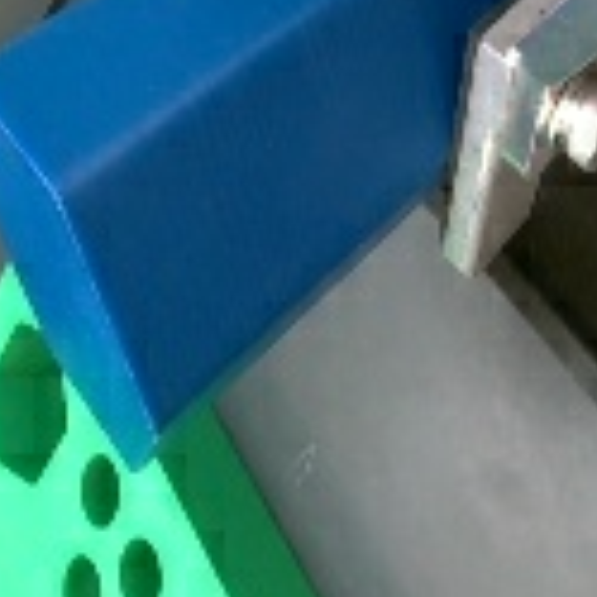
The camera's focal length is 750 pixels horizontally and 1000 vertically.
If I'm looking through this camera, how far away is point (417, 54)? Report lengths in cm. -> approximately 12.3 centimeters
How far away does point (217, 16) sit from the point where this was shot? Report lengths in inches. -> approximately 4.2 inches
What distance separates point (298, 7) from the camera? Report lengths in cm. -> approximately 10.8 centimeters
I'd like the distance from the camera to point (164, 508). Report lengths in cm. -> approximately 28.4 centimeters
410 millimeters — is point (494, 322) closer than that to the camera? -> yes
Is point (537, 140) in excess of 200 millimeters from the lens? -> no
